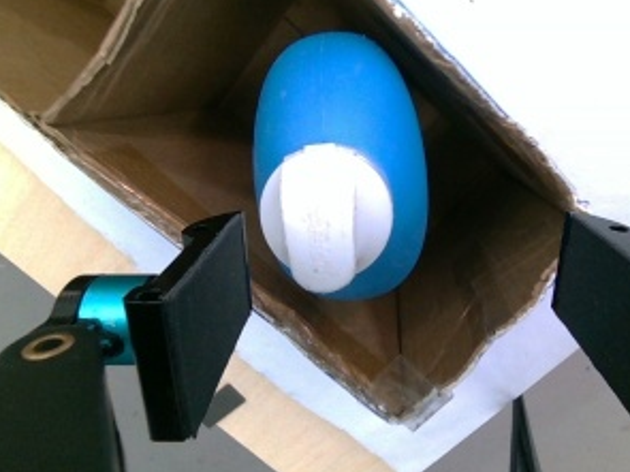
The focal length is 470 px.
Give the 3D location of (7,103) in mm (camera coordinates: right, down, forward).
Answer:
(-92, -40, 148)

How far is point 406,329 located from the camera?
0.701 feet

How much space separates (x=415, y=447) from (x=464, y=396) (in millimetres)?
62

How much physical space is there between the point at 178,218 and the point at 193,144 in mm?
70

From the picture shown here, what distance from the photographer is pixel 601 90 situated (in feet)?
0.87

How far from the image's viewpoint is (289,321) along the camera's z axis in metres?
0.16

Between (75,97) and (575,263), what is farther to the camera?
(75,97)

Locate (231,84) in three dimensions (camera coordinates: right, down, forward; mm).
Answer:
(-49, -91, 285)

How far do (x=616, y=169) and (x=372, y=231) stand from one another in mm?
250

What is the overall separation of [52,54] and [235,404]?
286 mm

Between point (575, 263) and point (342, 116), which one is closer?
point (575, 263)

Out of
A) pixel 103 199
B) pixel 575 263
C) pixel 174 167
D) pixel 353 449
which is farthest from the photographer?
pixel 353 449

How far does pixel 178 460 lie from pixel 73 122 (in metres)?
1.29

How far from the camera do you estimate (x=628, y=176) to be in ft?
0.91

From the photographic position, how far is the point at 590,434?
3.390 feet

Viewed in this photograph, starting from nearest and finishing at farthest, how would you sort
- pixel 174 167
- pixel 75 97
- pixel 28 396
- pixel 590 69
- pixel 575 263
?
pixel 28 396 → pixel 575 263 → pixel 75 97 → pixel 174 167 → pixel 590 69

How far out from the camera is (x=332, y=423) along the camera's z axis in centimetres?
37.6

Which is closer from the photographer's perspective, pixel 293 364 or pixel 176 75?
pixel 176 75

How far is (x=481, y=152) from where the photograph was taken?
279mm

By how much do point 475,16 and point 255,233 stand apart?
0.19 m

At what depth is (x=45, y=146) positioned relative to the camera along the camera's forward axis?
337mm

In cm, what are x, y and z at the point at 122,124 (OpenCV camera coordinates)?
(-7.1, -4.2, 18.1)

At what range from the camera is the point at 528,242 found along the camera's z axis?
0.17m
